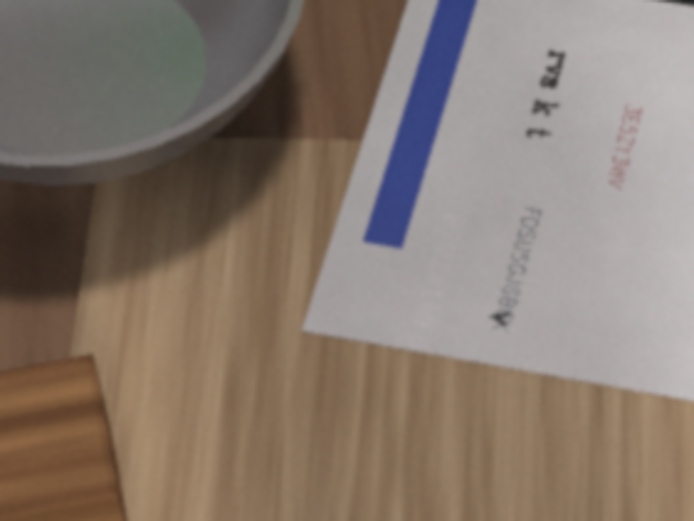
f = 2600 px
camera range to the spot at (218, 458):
58.3 centimetres
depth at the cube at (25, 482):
53.8 centimetres
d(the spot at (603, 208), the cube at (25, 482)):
16.0 centimetres
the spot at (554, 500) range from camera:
57.1 centimetres
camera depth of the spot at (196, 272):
61.4 centimetres
